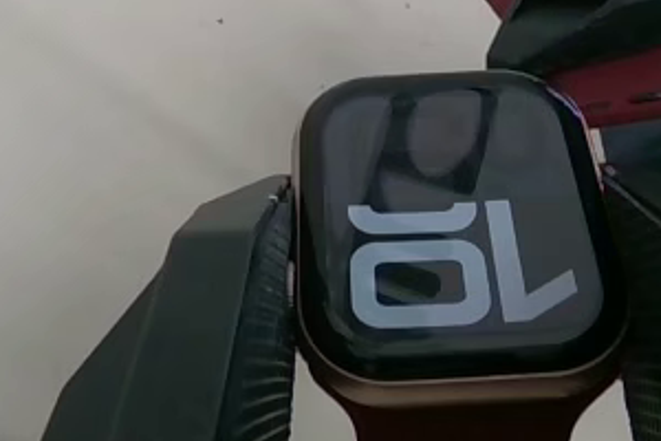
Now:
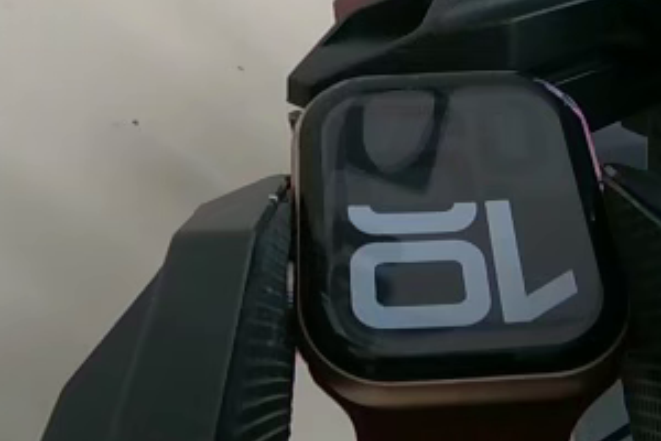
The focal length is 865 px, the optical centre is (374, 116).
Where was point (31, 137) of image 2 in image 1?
[127, 35]
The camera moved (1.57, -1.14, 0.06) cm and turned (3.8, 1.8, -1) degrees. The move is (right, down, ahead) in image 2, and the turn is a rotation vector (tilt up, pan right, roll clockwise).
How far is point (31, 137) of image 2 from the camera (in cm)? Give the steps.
Match in image 1: (127, 35)
Lens distortion: small
Without the rotation = (127, 35) rotated by (-3.8, -1.8, 1) degrees = (99, 88)
Parallax in x = 99 - 31 = 68 px
Pixels from centre = 99 - 374 = -275 px
Depth = (focal length * move right - pixels from centre * move ahead) / parallax = (865 * 1.57 - (-275) * 0.06) / 68 = (1358.05 - (-16.5)) / 68 = 1374.55 / 68 = 20.2 cm
